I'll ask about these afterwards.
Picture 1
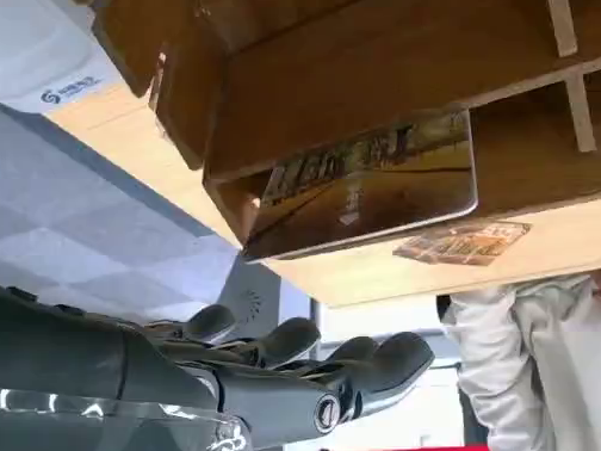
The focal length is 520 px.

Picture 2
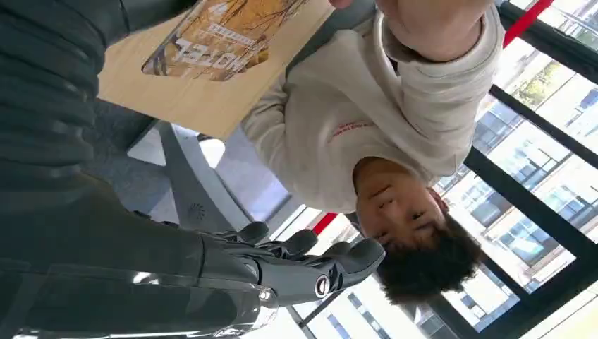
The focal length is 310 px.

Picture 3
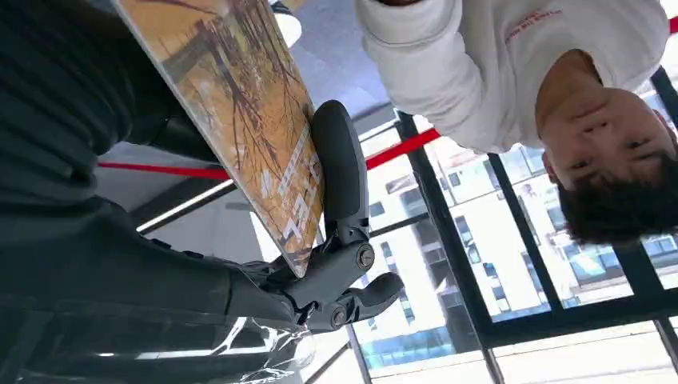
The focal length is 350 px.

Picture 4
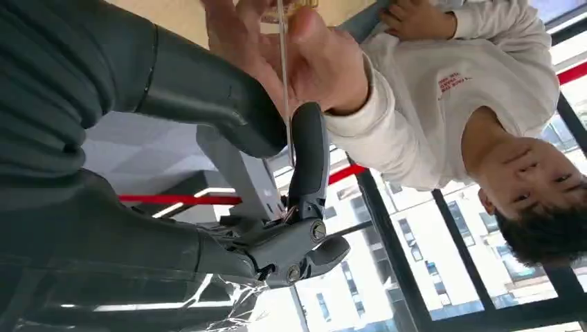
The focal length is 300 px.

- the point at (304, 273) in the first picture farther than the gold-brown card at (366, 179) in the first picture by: 41.2 cm
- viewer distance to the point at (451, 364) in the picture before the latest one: 330.0 cm
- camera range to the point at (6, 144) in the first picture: 158.1 cm
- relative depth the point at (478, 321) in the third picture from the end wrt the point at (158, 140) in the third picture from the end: 117.2 cm
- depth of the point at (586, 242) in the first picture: 47.2 cm
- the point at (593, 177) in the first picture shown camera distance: 12.7 cm
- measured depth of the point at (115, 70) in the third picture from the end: 40.4 cm
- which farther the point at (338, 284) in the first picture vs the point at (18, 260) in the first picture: The point at (18, 260) in the first picture
